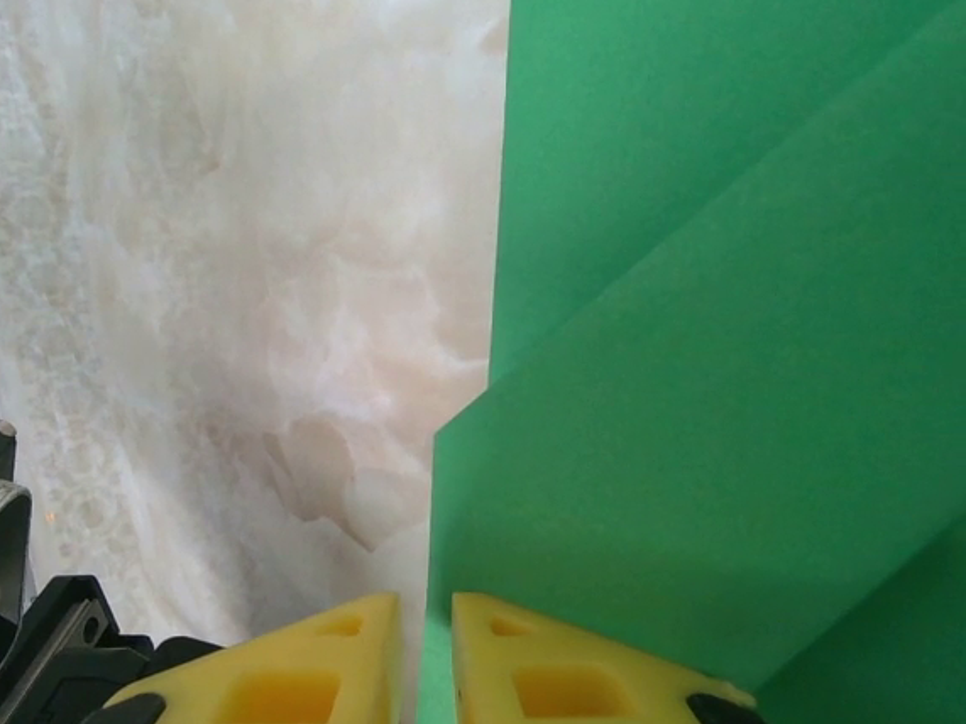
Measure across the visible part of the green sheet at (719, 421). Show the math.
Real size ≈ 3.6 cm
Edge pixels: (607, 290), (866, 594)
Size in pixels = √((866 - 607)² + (594 - 290)²) = 399 px
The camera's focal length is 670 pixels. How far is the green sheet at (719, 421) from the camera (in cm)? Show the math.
Depth = focal length · real size / size in pixels = 670 · 3.6 / 399 = 6.0 cm
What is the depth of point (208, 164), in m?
0.157
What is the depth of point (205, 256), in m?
0.168
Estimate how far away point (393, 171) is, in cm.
10.8
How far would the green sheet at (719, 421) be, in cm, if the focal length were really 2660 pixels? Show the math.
Depth = focal length · real size / size in pixels = 2660 · 3.6 / 399 = 24.0 cm
